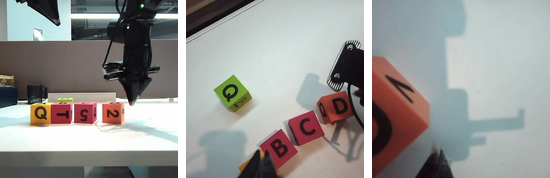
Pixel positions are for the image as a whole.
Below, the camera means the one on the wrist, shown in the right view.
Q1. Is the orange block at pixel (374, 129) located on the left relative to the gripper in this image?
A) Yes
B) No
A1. A

